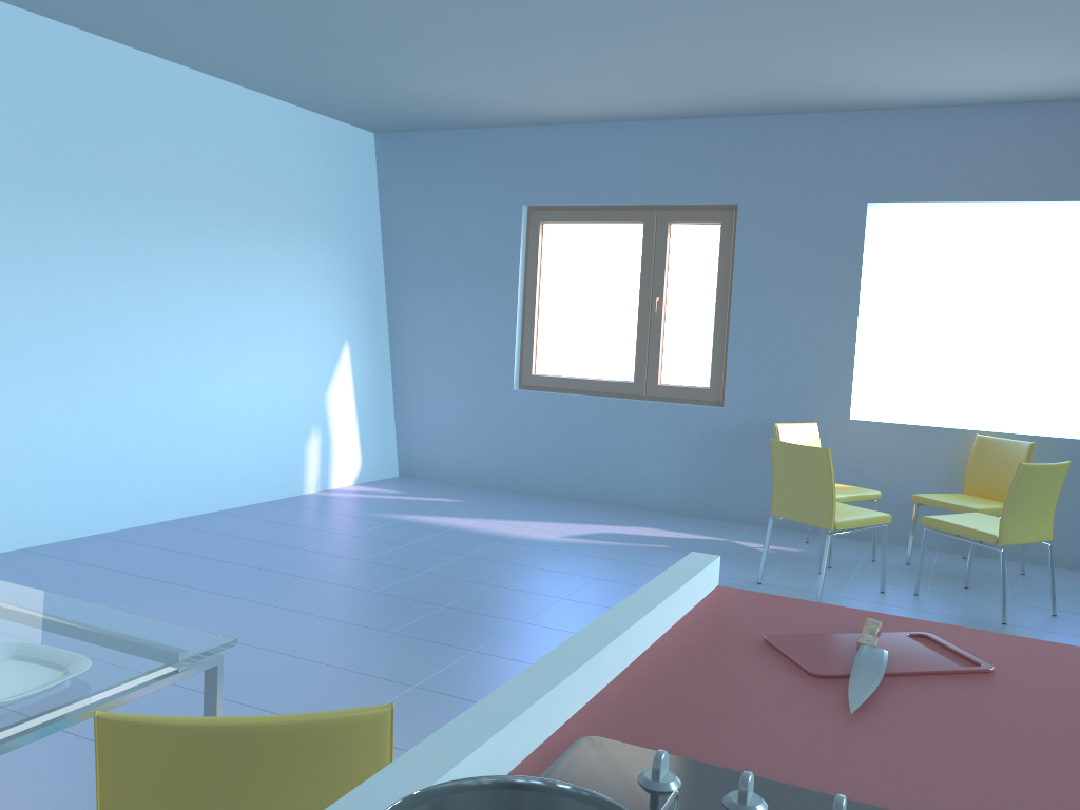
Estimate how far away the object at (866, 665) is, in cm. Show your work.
Edges: (874, 619), (853, 712)
Actual size: about 12.5 cm
Size in the image = sqrt((874 - 853)^2 + (712 - 619)^2) = 95 px
Focal length: about 940 px
Distance = focal length * actual size / size in the image = 940 * 12.5 / 95 = 123.7 cm
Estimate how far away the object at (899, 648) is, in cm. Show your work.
Edges: (765, 638), (993, 668)
Actual size: about 31.2 cm
Size in the image = sqrt((993 - 765)^2 + (668 - 638)^2) = 230 px
Distance = focal length * actual size / size in the image = 940 * 31.2 / 230 = 127.5 cm
